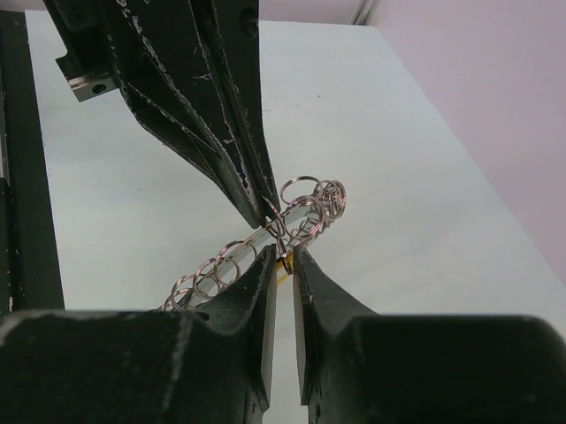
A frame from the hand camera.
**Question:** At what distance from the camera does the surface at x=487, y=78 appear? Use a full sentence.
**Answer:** The estimated depth of the surface at x=487, y=78 from the camera is 620 mm.

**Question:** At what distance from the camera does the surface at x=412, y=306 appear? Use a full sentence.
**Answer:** The estimated depth of the surface at x=412, y=306 from the camera is 463 mm.

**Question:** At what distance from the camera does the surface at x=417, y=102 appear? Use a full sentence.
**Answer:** The estimated depth of the surface at x=417, y=102 from the camera is 712 mm.

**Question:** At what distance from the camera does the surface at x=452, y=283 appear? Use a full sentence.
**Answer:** The estimated depth of the surface at x=452, y=283 from the camera is 503 mm.

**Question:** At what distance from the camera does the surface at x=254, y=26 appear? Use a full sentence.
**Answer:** The estimated depth of the surface at x=254, y=26 from the camera is 125 mm.

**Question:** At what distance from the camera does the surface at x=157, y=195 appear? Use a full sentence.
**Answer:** The estimated depth of the surface at x=157, y=195 from the camera is 432 mm.

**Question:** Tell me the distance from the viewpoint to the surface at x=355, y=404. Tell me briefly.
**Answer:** The depth at the surface at x=355, y=404 is 43 mm.

